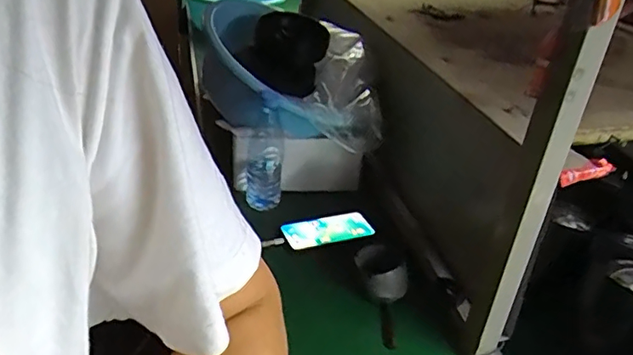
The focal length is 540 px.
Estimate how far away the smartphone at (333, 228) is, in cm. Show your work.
Edges: (284, 238), (369, 222)
True size across the view ~ 15.0 cm
Size in the image = sqrt((369 - 284)**2 + (238 - 222)**2) = 86 px
Depth = focal length * true size / size in the image = 540 * 15.0 / 86 = 94.2 cm
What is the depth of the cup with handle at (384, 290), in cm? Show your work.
Edges: (360, 249), (395, 348)
True size across the view ~ 15.6 cm
Size in the image = sqrt((395 - 360)**2 + (348 - 249)**2) = 105 px
Depth = focal length * true size / size in the image = 540 * 15.6 / 105 = 80.2 cm
